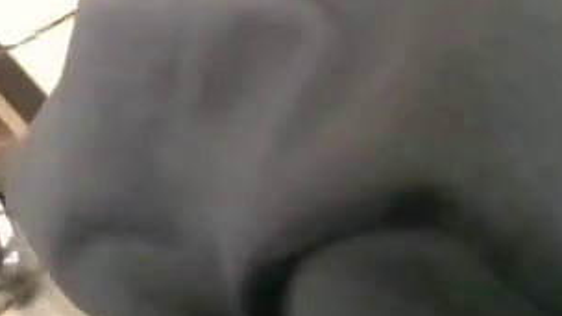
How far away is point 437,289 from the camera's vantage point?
2.37 inches

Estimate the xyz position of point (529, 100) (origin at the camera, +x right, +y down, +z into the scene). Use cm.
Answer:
(2.3, -0.5, 5.8)

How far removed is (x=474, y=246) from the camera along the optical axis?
6.0 cm

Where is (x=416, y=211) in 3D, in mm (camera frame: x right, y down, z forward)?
(13, 5, 61)

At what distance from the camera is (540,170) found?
0.189 ft

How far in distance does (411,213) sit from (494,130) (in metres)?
0.011

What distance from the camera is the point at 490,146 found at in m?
0.059

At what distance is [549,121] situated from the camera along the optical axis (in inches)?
2.26

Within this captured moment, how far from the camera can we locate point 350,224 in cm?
6.3

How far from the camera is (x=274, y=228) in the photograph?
0.067 m

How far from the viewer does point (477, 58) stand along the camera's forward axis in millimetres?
59

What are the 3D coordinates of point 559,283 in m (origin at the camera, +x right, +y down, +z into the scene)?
(0.025, 0.012, 0.057)

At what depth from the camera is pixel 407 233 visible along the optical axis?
6.2 cm
